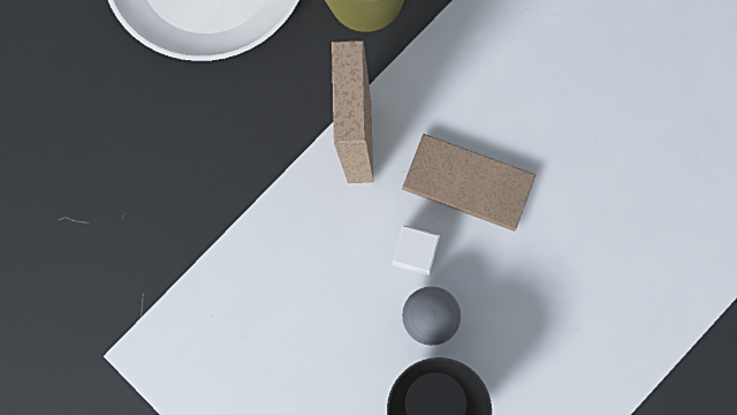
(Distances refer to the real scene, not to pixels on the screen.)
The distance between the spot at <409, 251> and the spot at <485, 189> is 72 millimeters.
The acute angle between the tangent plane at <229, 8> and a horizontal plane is 0°.
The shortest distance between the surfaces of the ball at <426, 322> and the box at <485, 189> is 58 millimeters.
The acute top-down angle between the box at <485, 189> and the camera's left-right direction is 21°.
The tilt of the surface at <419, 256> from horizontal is 0°.
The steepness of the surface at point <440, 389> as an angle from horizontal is 0°.
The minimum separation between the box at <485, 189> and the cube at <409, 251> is 24 millimeters.
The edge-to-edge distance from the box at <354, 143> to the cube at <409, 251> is 40 millimeters.
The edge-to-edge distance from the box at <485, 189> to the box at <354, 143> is 21 millimeters.
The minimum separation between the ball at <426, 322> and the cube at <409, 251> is 9 millimeters.
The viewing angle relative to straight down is 9°.
